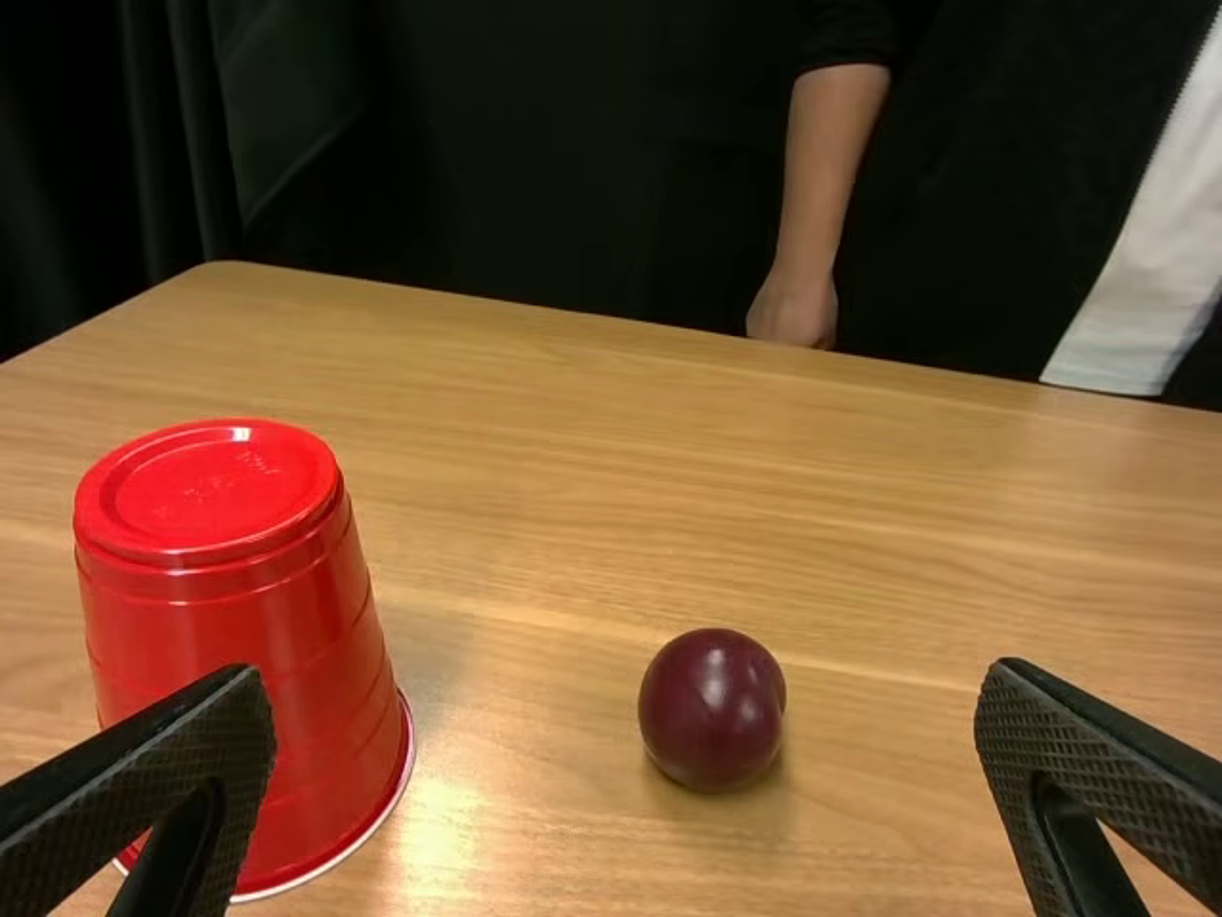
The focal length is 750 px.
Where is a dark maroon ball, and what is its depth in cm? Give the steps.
Location: (711, 705)
Opposite edges: (699, 790), (721, 629)
Span in the image = sqrt((721 - 699)^2 + (790 - 629)^2) = 162 px
True span: about 5.3 cm
Distance from the camera = focal length * true span / span in the image = 750 * 5.3 / 162 = 24.5 cm
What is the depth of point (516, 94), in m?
0.603
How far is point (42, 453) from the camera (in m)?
0.372
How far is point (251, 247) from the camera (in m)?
0.691
